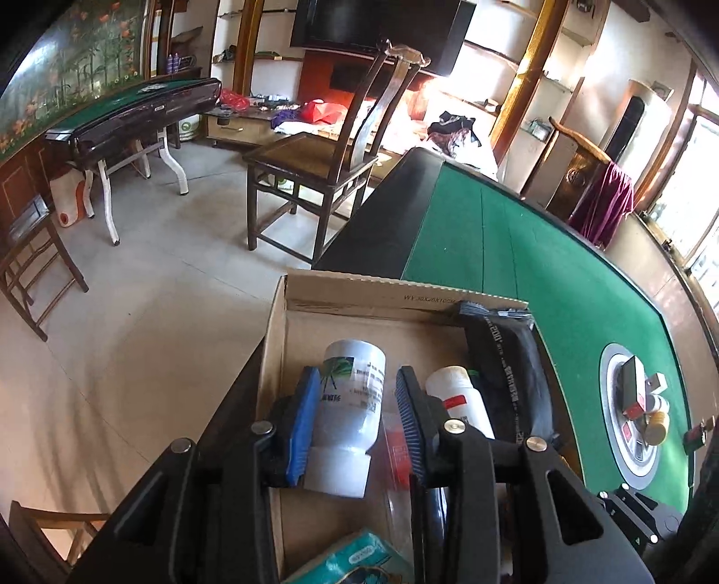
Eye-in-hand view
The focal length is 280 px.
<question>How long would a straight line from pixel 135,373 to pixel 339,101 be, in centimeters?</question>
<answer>221.5</answer>
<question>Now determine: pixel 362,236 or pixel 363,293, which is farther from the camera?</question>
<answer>pixel 362,236</answer>
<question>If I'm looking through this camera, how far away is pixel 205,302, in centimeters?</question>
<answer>103.4</answer>
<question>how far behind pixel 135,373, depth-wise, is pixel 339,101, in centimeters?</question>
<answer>98.9</answer>
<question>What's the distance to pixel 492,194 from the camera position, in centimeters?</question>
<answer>45.8</answer>
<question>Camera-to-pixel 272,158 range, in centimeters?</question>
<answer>89.1</answer>
